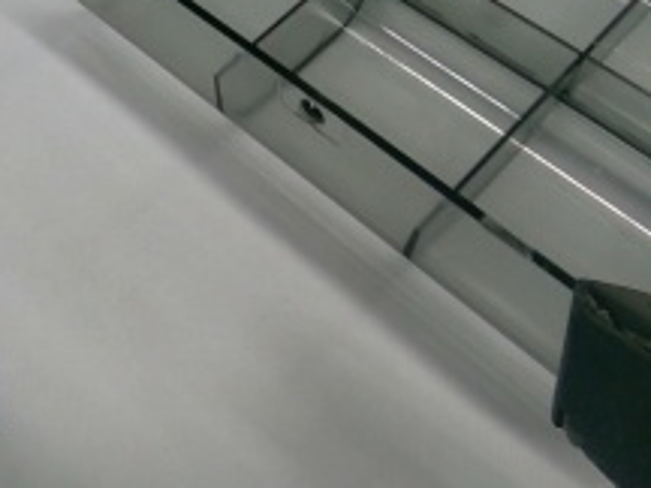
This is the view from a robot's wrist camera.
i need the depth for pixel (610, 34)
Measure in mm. Somewhere near 192 mm.
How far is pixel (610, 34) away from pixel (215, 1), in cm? The distance is about 10.9 cm.
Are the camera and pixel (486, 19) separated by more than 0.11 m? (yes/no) yes
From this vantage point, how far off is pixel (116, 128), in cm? 17.6 cm, roughly.
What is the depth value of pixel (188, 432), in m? It's 0.145 m away.
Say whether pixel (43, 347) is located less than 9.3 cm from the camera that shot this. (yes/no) no
